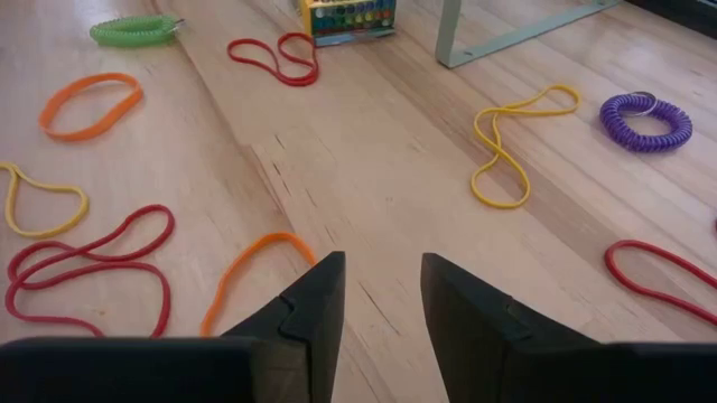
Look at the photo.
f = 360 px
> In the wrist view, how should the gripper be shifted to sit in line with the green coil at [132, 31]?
19.4 centimeters to the left; 8.4 centimeters up.
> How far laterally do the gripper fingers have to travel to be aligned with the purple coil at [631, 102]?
17.0 centimeters to the right.
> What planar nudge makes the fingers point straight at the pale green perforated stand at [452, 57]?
6.3 centimeters to the right; 6.3 centimeters up.
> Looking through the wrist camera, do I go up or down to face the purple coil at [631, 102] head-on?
Up.
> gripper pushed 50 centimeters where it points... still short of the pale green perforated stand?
No.
